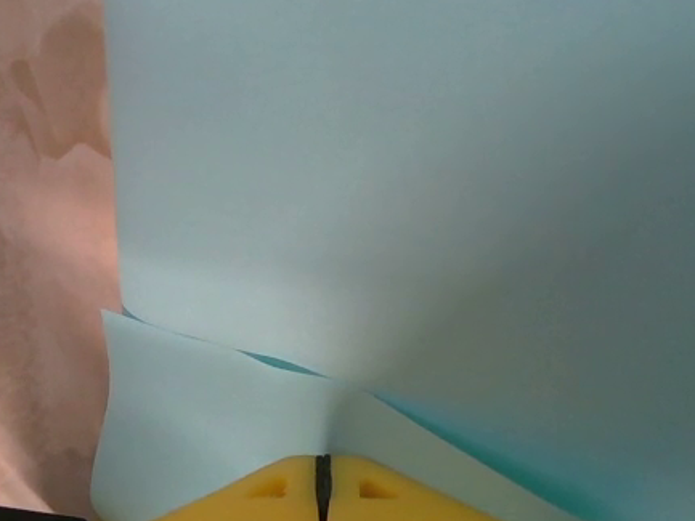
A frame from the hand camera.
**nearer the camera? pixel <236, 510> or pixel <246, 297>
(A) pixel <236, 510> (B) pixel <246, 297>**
A

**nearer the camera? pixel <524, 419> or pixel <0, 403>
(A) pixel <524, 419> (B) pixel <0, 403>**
A

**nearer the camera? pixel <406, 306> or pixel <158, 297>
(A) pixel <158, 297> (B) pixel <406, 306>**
B

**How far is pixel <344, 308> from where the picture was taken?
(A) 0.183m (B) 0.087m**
B

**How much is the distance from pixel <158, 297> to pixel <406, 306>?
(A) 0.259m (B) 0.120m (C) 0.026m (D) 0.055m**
D

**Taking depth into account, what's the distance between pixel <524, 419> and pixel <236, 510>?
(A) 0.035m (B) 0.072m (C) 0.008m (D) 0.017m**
A

